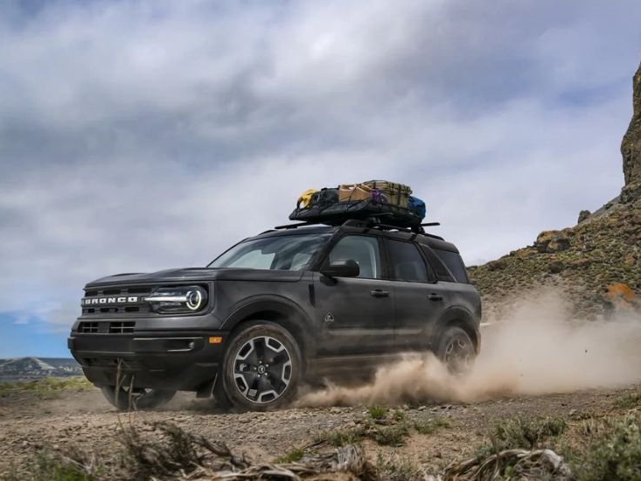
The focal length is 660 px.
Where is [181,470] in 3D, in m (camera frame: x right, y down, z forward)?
(-0.55, 0.92, 2.68)

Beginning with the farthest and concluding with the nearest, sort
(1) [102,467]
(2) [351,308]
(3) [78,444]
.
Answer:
1. (2) [351,308]
2. (3) [78,444]
3. (1) [102,467]

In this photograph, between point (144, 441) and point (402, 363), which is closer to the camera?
point (144, 441)

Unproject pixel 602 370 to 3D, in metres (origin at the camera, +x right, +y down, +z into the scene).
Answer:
(5.13, 2.37, 11.71)

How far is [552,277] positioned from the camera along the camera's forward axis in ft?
175

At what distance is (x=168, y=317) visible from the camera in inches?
239

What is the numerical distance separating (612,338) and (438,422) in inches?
1279

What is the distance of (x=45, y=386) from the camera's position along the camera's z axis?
12.0 metres

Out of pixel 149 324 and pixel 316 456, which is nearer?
pixel 316 456

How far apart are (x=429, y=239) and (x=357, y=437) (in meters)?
5.04

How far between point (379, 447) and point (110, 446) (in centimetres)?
170

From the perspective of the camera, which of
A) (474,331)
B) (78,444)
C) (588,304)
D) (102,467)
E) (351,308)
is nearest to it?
(102,467)

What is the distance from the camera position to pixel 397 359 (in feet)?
24.5

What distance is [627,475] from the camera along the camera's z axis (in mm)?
2398

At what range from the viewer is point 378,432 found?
4.44 meters

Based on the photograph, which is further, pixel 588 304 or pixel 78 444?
pixel 588 304

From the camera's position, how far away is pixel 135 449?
2.89m

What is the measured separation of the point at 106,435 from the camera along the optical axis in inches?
186

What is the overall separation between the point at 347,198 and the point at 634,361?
12023 millimetres

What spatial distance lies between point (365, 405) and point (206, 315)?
189 cm

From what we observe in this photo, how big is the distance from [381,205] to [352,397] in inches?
94.6

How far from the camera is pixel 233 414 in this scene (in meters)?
5.82

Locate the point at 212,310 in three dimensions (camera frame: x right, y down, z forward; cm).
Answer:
(-98, 63, 609)
